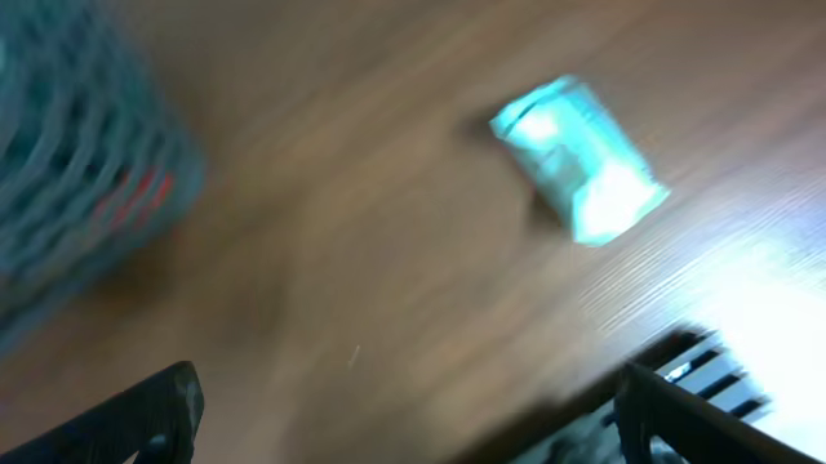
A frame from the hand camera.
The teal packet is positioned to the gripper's right.
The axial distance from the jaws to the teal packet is 21.0 cm.
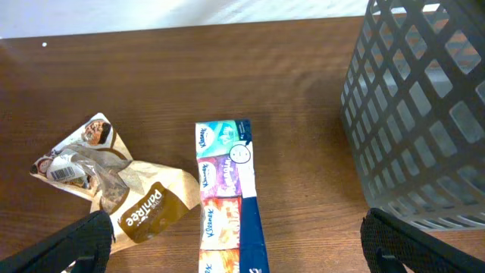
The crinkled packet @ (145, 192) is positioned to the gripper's left.
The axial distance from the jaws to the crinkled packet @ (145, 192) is 17.0 cm.
